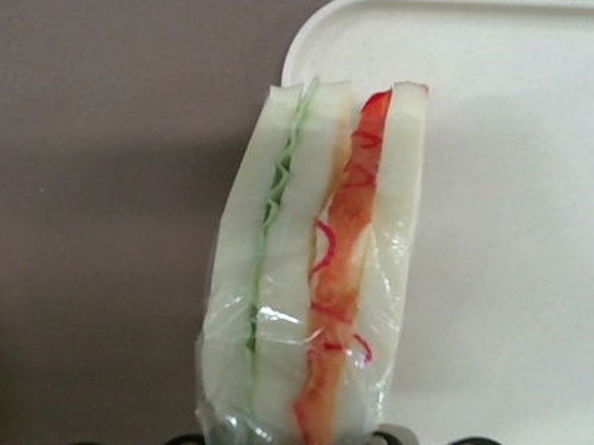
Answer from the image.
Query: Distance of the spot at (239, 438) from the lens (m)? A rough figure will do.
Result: Around 0.13m.
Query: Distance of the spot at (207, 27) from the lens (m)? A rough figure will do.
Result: Around 0.22m.
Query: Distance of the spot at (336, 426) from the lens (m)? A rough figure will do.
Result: Around 0.12m.
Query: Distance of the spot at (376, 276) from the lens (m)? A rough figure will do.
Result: Around 0.14m.
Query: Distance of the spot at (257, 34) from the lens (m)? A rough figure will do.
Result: Around 0.22m.
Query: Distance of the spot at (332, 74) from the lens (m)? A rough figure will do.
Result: Around 0.21m.
